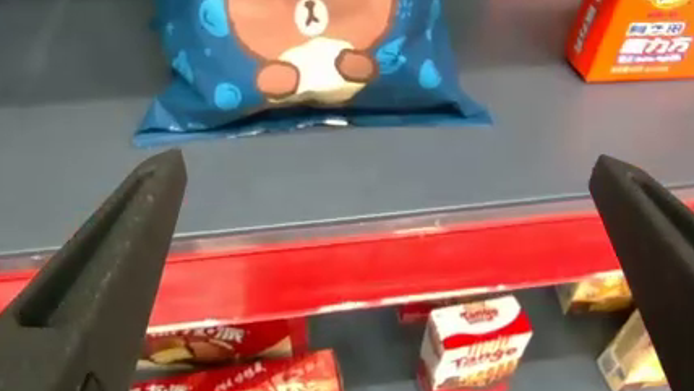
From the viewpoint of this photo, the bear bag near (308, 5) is 28 centimetres away.
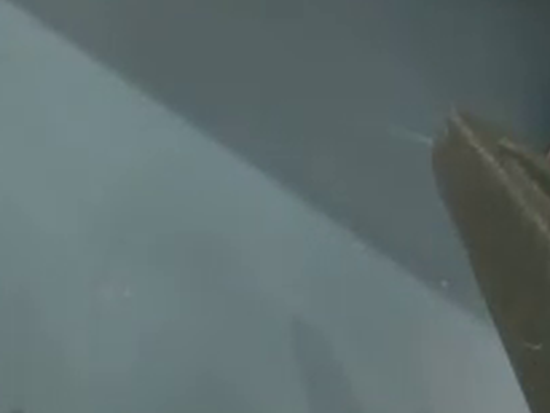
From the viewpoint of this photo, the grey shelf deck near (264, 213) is 29 centimetres away.
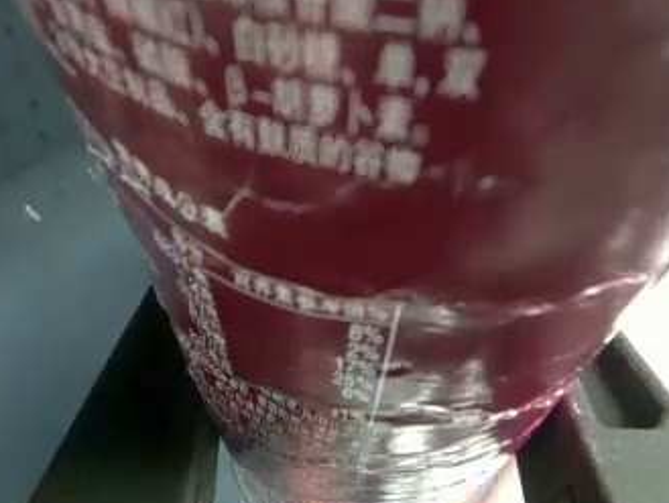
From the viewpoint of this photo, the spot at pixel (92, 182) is 46 centimetres away.
